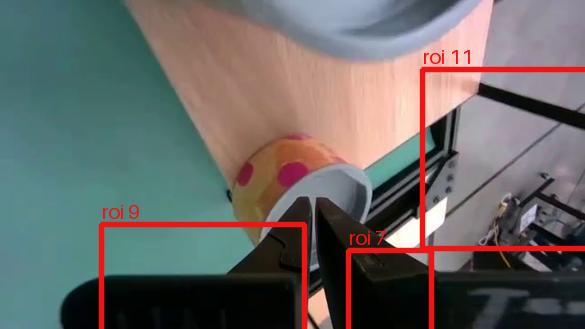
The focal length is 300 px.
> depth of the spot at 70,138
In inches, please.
approx. 5 inches
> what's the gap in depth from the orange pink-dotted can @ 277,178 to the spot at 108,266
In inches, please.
approx. 2 inches
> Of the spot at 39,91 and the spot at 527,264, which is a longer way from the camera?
the spot at 527,264
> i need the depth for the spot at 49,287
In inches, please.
approx. 7 inches
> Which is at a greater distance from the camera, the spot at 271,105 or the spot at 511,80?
the spot at 511,80
